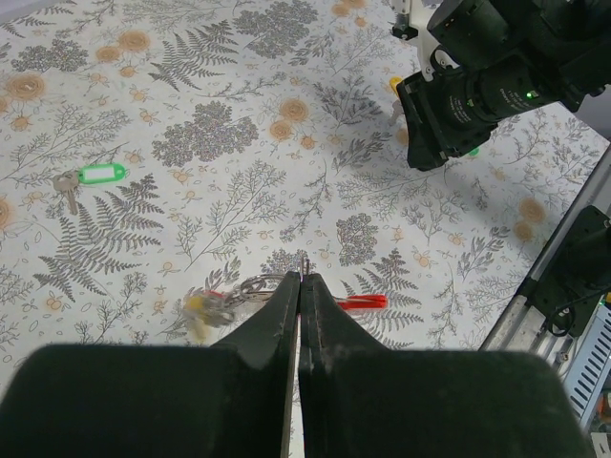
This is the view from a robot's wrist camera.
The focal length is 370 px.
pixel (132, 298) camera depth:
0.37 m.
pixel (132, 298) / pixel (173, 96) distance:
0.26 m.
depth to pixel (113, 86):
0.46 m.
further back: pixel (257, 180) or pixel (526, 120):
Pixel (526, 120).
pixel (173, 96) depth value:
0.48 m.
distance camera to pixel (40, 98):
0.44 m.
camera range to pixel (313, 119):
0.50 m.
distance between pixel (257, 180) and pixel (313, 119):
0.13 m.
